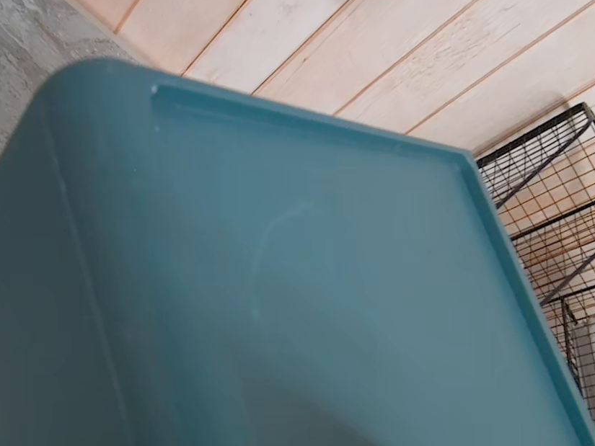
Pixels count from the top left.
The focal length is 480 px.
What's the camera depth reading for pixel <241, 51>? Use a full sentence.
Relative to the camera, pixel <241, 51> sits at a depth of 0.474 metres.
What's the camera depth reading for pixel <365, 174>? Use a full sentence.
Relative to the camera, pixel <365, 174> sits at a depth of 0.145 metres.
What's the camera depth reading for pixel <146, 21>? Use a full sentence.
Relative to the camera, pixel <146, 21> sits at a depth of 0.450 metres.
What's the camera depth reading for pixel <293, 317>? Use a full sentence.
Relative to the camera, pixel <293, 317> sits at a depth of 0.090 metres.
What's the camera depth reading for pixel <271, 89>? Use a full sentence.
Relative to the camera, pixel <271, 89> sits at a depth of 0.501 metres.
What's the camera depth reading for pixel <216, 143>? Use a full sentence.
Relative to the camera, pixel <216, 143> sits at a depth of 0.097 metres.
Please report the distance between the lens and pixel <552, 52>. Use a full sentence.
The z-distance from the camera to pixel <552, 52> is 0.487 metres.
Pixel <365, 174> from pixel <146, 21>, distance? Use a full sentence.
The distance from pixel <365, 174> to pixel <146, 21> is 0.380 metres.
